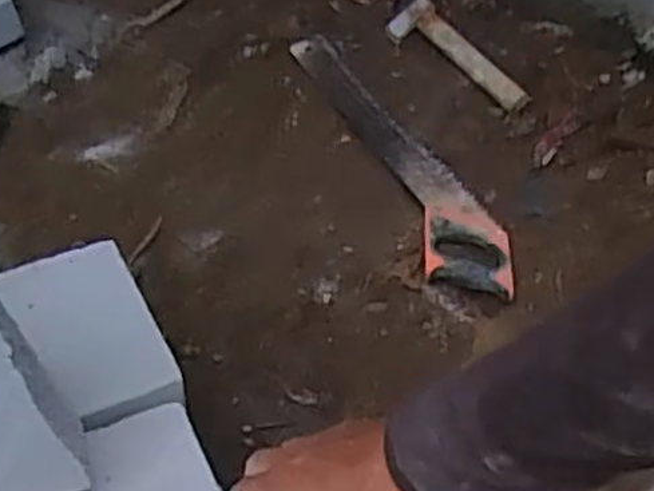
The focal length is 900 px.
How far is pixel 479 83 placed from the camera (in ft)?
4.42

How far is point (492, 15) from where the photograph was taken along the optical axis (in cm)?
144.2

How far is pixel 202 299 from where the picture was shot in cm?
114.7

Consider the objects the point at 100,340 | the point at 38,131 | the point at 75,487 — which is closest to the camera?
the point at 75,487

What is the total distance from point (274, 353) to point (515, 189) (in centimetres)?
41.2

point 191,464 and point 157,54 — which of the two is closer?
point 191,464

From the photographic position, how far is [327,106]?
135.1cm

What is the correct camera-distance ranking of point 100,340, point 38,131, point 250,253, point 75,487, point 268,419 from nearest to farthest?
point 75,487 < point 100,340 < point 268,419 < point 250,253 < point 38,131

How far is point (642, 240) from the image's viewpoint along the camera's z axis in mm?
1201

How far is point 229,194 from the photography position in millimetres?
1251

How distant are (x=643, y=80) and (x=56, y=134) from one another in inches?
34.08

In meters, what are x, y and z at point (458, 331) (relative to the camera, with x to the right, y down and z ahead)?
(0.163, 0.106, 1.124)

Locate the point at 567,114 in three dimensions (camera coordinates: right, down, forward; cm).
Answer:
(35.4, -19.3, 132.5)

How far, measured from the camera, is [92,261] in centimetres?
86.1

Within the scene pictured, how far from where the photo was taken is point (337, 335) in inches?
44.10

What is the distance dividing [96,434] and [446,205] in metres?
0.64

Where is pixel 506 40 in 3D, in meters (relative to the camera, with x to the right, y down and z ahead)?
(0.279, -0.319, 1.400)

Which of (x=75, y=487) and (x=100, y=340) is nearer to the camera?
(x=75, y=487)

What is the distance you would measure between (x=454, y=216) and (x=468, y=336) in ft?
0.57

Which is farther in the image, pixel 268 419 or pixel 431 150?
pixel 431 150

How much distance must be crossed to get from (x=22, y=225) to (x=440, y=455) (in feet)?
3.13

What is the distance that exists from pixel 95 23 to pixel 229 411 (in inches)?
28.24

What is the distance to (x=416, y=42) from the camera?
1.42m
